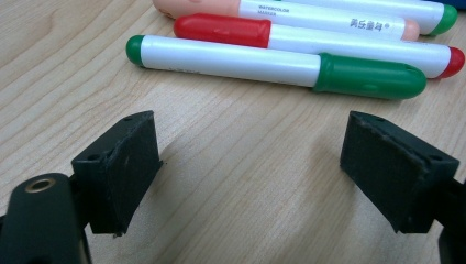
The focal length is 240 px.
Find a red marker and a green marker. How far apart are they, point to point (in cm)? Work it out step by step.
Red marker: pixel (437, 58), depth: about 10.6 cm
Green marker: pixel (339, 74), depth: about 10.2 cm
Difference across the image: about 4.7 cm
Depth difference = 10.6 - 10.2 = 0.4 cm
Distance = sqrt(difference across the image^2 + depth difference^2) = sqrt(4.7^2 + 0.4^2) = 4.7 cm
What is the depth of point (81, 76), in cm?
11.8
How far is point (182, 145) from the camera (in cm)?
10.4
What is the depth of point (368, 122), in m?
0.07
